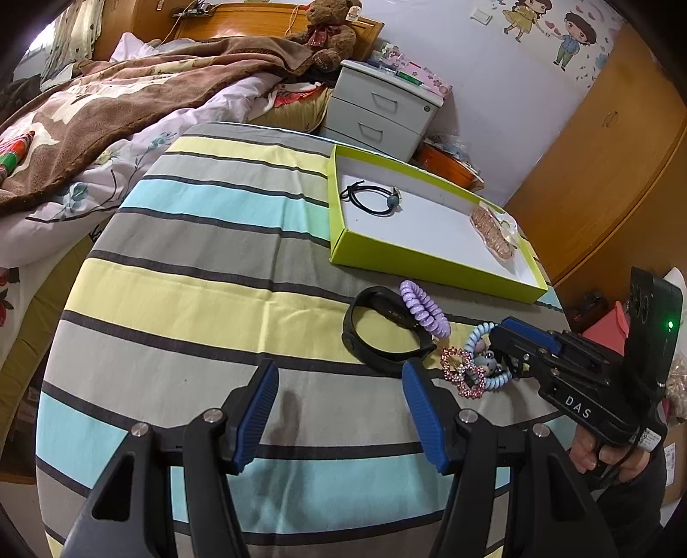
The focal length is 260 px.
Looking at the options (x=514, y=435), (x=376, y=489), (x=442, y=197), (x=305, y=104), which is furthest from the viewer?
(x=305, y=104)

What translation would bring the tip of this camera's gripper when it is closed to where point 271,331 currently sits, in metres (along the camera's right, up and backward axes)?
(-0.041, 0.013, -0.026)

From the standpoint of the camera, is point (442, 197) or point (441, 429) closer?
point (441, 429)

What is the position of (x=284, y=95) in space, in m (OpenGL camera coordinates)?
(-0.190, 0.684, -0.701)

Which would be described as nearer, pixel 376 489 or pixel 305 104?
pixel 376 489

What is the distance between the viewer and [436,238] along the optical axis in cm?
27.2

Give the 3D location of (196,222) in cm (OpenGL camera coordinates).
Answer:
(-11.3, 5.7, -18.1)

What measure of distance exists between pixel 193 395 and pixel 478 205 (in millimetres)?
396

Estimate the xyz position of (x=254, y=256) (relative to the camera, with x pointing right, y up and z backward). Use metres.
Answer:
(-0.061, 0.028, -0.182)

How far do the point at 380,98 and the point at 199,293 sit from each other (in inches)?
38.67

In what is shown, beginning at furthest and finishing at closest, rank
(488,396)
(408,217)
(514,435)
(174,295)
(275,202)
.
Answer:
(408,217) → (275,202) → (488,396) → (174,295) → (514,435)

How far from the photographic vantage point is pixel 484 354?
0.19m

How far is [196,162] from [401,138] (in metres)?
0.89

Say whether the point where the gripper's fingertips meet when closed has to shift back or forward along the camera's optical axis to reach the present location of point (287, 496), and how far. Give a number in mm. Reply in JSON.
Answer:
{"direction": "back", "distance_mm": 24}

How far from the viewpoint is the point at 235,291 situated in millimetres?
162

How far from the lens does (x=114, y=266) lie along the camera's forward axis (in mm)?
136

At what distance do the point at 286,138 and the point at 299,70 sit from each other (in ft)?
2.64

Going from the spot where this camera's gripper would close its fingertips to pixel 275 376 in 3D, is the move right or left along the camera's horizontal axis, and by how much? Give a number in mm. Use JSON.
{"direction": "left", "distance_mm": 29}

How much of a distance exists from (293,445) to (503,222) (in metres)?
0.36

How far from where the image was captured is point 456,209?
334 millimetres

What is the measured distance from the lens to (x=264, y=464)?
0.11m

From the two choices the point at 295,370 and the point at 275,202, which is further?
the point at 275,202

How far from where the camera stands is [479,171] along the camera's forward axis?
3.973ft

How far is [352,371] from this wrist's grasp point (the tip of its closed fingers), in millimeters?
33

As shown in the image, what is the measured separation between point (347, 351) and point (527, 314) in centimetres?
25.1

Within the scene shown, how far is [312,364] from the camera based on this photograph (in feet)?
0.50

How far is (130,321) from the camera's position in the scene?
0.409 feet
